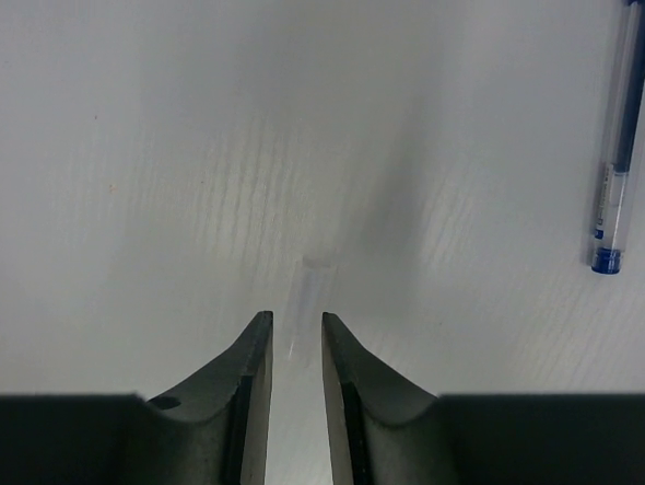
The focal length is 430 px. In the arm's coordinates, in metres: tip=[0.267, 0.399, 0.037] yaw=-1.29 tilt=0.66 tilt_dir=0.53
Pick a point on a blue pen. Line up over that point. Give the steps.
Blue pen: at (617, 191)
Going straight down, the gripper lands at: (309, 301)
Gap right in the picture ≈ 0.105 m
Gap up in the picture ≈ 0.045 m
Picture right, in the arm's axes = (cos(yaw), sin(yaw)) = (cos(-1.29), sin(-1.29)) = (0.277, -0.961)
Picture up, in the arm's axes = (-sin(yaw), cos(yaw)) = (0.961, 0.277)
Move = gap right · picture right + gap up · picture up = 0.105 · (0.277, -0.961) + 0.045 · (0.961, 0.277) = (0.072, -0.088) m
Goal = tip + move = (0.267, 0.399) + (0.072, -0.088) = (0.339, 0.311) m
Length of the move = √(0.072² + (-0.088)²) = 0.114 m
Lined up already (within 0.02 m)? 0.114 ≥ 0.02, so no
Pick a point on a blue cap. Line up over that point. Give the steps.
Blue cap: at (607, 260)
Going straight down, the gripper lands at: (309, 301)
Gap right in the picture ≈ 0.105 m
Gap up in the picture ≈ 0.022 m
Picture right, in the arm's axes = (cos(yaw), sin(yaw)) = (cos(-1.29), sin(-1.29)) = (0.277, -0.961)
Picture up, in the arm's axes = (-sin(yaw), cos(yaw)) = (0.961, 0.277)
Move = gap right · picture right + gap up · picture up = 0.105 · (0.277, -0.961) + 0.022 · (0.961, 0.277) = (0.050, -0.095) m
Goal = tip + move = (0.267, 0.399) + (0.050, -0.095) = (0.317, 0.304) m
Length of the move = √(0.050² + (-0.095)²) = 0.107 m
Lined up already (within 0.02 m)? 0.107 ≥ 0.02, so no
